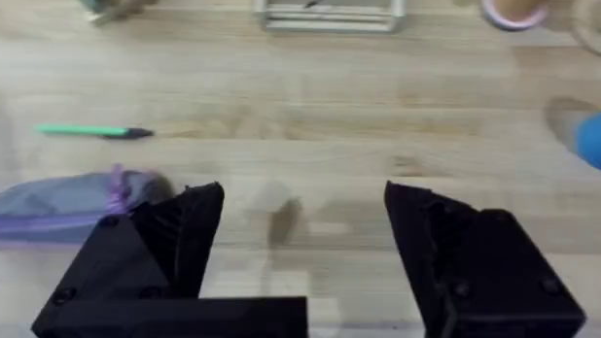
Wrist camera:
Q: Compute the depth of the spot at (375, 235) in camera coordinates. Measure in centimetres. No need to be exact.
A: around 43 cm
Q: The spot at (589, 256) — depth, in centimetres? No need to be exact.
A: around 43 cm
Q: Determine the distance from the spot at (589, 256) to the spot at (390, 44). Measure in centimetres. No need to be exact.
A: around 36 cm
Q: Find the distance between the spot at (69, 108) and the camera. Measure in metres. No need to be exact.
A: around 0.46 m
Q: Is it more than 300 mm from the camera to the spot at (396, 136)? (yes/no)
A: yes
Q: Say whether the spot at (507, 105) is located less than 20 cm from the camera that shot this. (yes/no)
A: no
